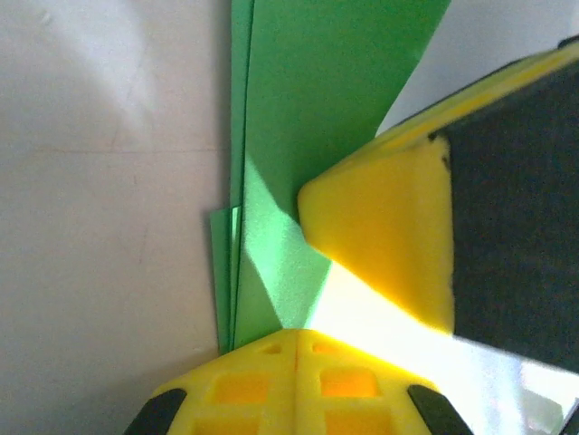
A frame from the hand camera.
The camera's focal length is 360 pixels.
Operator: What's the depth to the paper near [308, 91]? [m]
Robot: About 0.083 m.
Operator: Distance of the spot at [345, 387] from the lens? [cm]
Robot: About 7.2 cm.
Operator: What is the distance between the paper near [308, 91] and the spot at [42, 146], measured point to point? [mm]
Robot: About 55 mm.
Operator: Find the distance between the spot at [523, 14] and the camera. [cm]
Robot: About 14.5 cm.
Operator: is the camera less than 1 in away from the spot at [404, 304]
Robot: No.
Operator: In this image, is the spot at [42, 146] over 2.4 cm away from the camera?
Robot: Yes.
